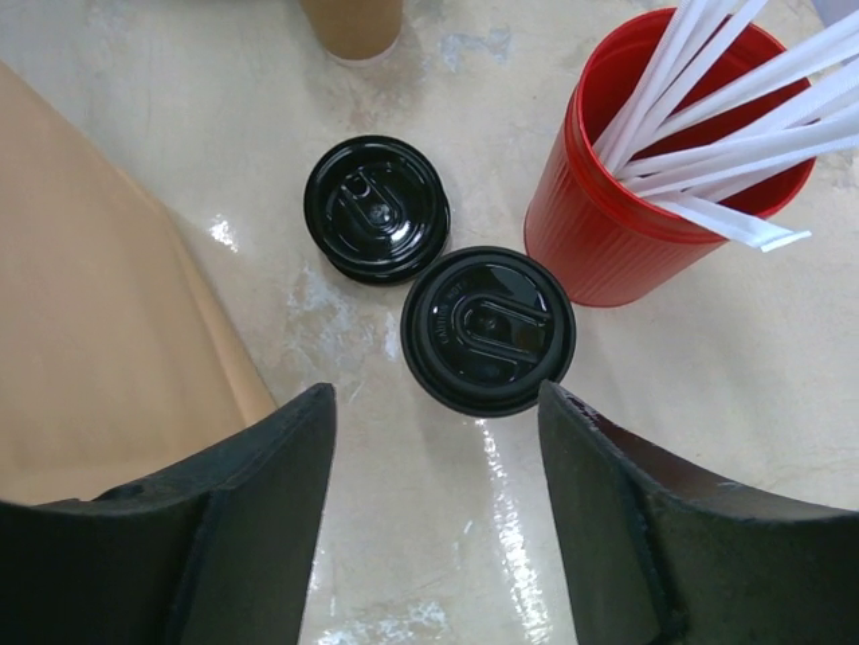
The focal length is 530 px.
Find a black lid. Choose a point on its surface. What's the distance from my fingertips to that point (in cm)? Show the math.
Where the fingertips would meet: at (435, 394), depth ~ 14.9 cm
Black lid: at (487, 328), depth ~ 25.8 cm
Ahead = object depth - fingertip depth = 25.8 - 14.9 = 10.9 cm
Right of the fingertips ~ 2.5 cm
Down from the fingertips ~ -1.9 cm
Total distance = sqrt(ahead**2 + right**2 + down**2) = sqrt(10.9**2 + 2.5**2 + (-1.9)**2) = 11.3 cm
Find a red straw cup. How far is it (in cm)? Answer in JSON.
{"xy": [607, 242], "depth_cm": 26.3}
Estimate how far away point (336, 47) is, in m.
0.378
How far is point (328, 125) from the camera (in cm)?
39.1
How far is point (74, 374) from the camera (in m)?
0.173
